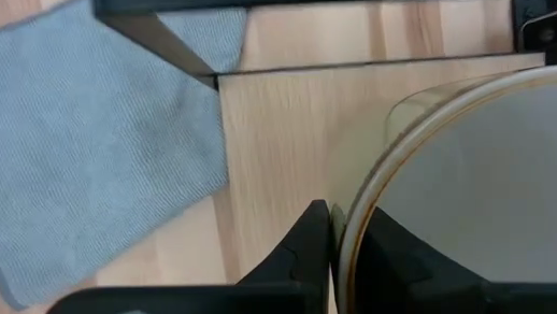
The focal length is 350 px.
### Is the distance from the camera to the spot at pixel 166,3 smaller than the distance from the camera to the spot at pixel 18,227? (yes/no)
yes

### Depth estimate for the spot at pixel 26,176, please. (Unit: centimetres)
approx. 23.4 cm

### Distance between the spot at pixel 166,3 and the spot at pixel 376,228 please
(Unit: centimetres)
approx. 6.5 cm

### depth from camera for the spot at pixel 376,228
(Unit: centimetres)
approx. 8.1 cm

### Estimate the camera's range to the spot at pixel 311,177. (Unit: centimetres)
approx. 20.8 cm

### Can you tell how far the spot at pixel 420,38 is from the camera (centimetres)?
approx. 24.7 cm

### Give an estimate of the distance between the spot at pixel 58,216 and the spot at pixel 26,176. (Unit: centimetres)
approx. 3.2 cm

